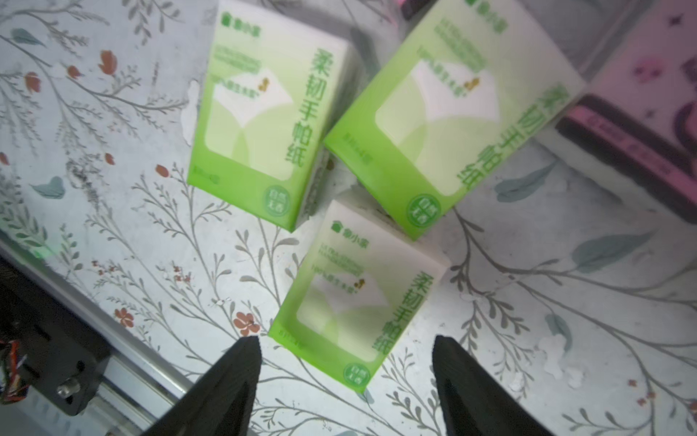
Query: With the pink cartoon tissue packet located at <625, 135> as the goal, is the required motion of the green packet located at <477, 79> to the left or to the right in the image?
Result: right
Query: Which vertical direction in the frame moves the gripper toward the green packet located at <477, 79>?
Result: up
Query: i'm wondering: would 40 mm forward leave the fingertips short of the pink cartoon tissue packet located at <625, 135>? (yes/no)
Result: no
